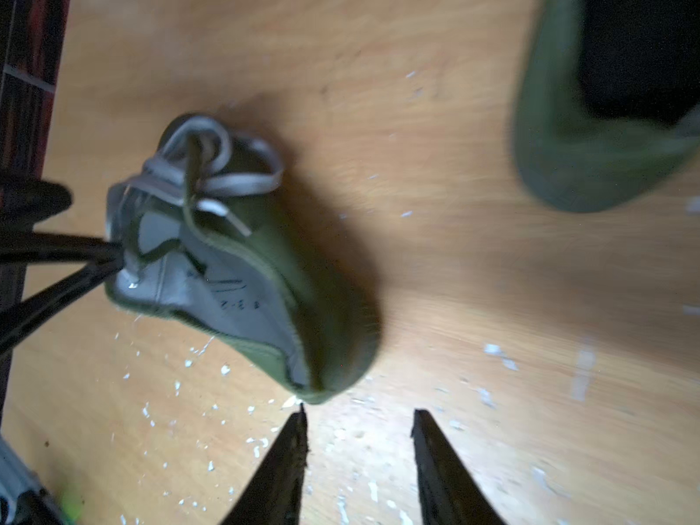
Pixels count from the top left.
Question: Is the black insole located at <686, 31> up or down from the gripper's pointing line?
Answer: up

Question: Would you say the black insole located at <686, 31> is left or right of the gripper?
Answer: right

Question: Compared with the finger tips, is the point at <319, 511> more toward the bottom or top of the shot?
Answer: bottom

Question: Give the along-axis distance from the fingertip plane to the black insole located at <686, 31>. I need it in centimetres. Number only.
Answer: 8.5

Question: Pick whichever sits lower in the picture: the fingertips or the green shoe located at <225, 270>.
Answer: the fingertips

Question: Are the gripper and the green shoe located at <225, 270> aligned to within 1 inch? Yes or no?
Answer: no

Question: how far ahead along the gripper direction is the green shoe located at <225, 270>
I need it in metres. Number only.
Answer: 0.101

